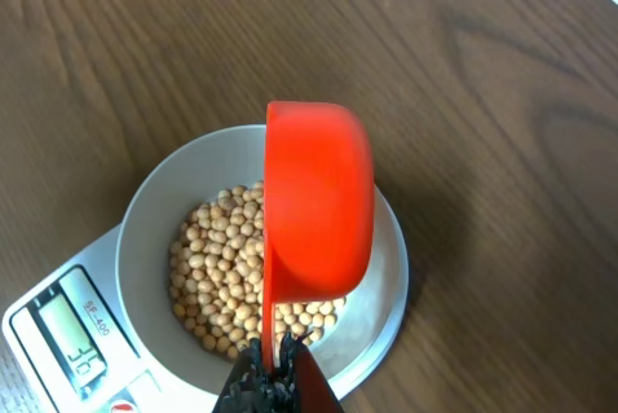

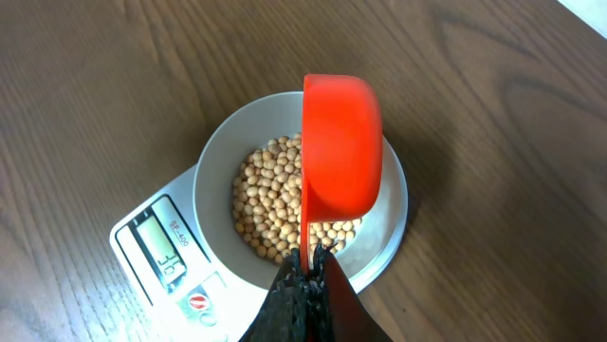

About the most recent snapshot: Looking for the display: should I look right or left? Left
